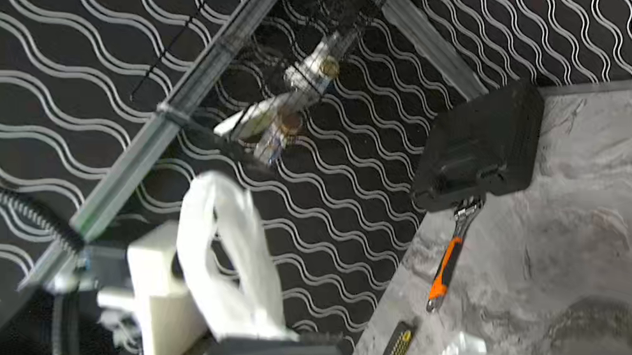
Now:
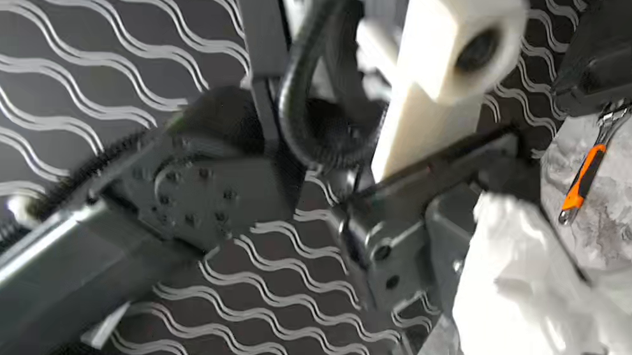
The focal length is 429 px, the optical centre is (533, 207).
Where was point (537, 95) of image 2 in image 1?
[399, 193]
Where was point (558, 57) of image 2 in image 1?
[414, 159]
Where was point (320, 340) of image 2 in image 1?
out of view
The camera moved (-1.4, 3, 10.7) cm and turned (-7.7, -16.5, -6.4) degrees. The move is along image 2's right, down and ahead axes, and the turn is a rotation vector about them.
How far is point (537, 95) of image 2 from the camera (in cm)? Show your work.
Same point in image 1: (399, 193)
Lens distortion: small, but non-square pixels can throw off triangulation
Depth ~ 76.2 cm
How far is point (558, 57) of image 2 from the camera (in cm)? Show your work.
Same point in image 1: (414, 159)
Lens distortion: small, but non-square pixels can throw off triangulation
Depth ~ 76.4 cm
